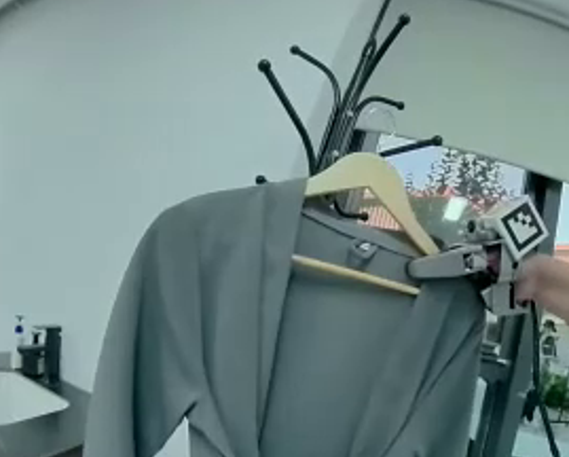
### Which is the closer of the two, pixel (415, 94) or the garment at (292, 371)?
The garment at (292, 371)

